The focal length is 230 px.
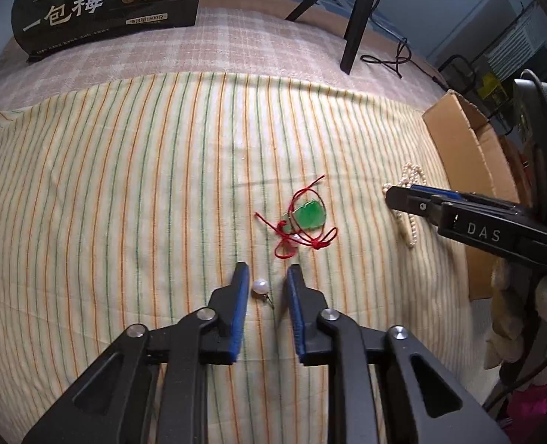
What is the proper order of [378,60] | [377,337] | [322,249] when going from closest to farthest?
[377,337], [322,249], [378,60]

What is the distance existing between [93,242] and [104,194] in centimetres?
2.9

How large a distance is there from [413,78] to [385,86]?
0.140 metres

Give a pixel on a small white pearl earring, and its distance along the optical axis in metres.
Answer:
(259,287), 0.121 metres

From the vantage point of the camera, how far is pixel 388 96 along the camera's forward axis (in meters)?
0.230

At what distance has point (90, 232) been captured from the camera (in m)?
0.098

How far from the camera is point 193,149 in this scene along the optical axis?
0.131 meters

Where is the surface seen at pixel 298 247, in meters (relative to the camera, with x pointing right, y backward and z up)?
(0.015, -0.136, -0.015)

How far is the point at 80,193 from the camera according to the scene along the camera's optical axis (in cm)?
10.0

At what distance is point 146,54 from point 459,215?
264 millimetres

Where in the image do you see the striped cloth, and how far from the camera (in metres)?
(115, 201), 0.108 metres

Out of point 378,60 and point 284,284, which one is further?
point 378,60

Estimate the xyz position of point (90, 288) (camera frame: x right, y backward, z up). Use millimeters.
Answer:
(-98, -91, -37)

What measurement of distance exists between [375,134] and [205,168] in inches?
6.17

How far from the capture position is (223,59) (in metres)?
0.163

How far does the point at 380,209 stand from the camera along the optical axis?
0.165m

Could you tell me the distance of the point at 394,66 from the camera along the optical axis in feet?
0.925

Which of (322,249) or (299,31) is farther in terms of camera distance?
(299,31)

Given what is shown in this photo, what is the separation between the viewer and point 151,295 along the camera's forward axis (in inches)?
4.05
